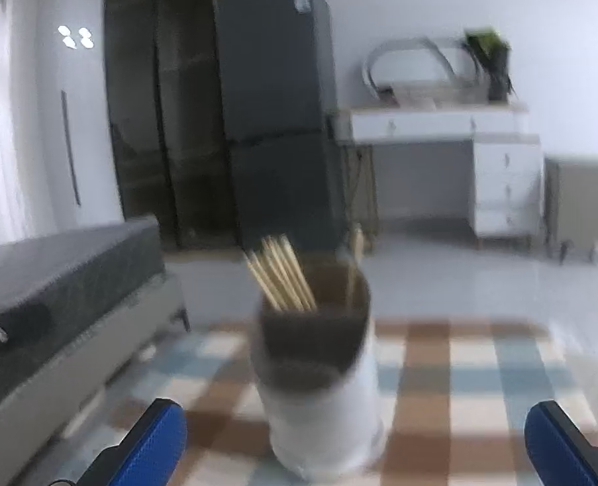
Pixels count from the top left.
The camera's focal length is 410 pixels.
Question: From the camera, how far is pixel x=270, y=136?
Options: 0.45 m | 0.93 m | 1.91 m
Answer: 1.91 m

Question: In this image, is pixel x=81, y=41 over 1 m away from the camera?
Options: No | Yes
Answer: Yes

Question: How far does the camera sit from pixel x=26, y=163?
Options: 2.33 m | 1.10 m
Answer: 2.33 m

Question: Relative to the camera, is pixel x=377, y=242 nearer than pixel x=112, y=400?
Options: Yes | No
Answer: No

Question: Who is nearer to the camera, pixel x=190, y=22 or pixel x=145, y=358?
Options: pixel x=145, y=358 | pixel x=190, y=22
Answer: pixel x=145, y=358

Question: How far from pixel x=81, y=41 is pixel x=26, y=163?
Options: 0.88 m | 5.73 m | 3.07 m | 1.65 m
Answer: 0.88 m

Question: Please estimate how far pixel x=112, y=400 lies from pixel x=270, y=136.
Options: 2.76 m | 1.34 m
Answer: 1.34 m

